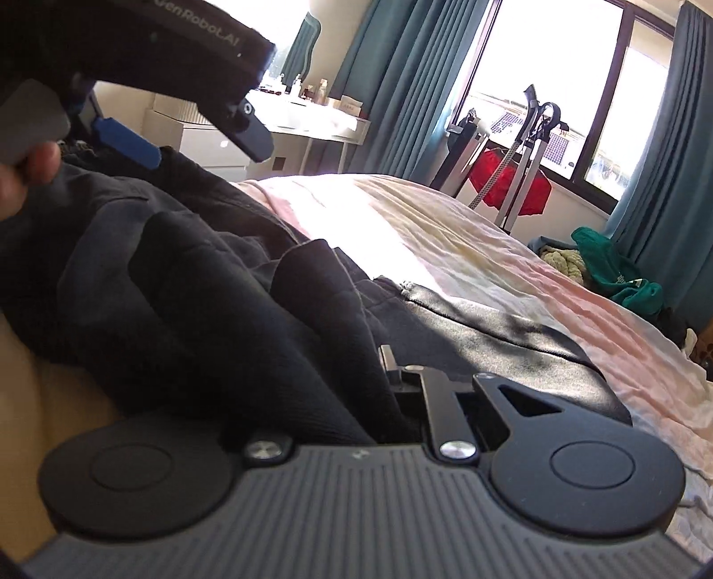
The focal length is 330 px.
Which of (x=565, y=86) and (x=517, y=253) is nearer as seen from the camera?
(x=517, y=253)

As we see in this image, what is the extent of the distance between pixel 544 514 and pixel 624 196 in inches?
74.32

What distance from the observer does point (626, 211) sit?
1286 mm

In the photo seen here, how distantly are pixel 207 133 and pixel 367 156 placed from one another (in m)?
1.13

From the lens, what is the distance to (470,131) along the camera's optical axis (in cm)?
101.2

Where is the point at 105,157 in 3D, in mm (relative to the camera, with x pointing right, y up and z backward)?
(-301, 139, -283)

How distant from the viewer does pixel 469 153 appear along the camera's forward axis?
1.18 meters

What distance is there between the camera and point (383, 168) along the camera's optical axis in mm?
1945

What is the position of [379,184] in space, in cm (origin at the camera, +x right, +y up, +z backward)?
(3.2, 19.7, -69.0)

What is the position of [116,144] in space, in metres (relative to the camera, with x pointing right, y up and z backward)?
(-0.158, 0.085, -0.157)

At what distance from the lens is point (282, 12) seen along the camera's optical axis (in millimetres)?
1272

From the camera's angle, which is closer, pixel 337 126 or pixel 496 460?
pixel 496 460

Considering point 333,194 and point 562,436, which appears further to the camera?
point 333,194

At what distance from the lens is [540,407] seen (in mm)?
72

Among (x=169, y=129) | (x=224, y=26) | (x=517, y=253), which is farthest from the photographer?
(x=169, y=129)

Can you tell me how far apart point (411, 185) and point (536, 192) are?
2.867 ft

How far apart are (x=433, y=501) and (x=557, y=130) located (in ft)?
4.39

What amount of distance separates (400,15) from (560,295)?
2027 millimetres

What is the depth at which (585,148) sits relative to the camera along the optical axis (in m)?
1.50

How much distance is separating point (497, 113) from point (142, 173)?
205.0 centimetres

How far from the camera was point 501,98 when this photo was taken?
1746 millimetres

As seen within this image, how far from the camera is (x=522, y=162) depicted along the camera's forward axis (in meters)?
1.25

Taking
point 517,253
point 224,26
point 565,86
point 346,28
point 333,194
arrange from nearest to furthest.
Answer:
point 224,26
point 333,194
point 517,253
point 565,86
point 346,28
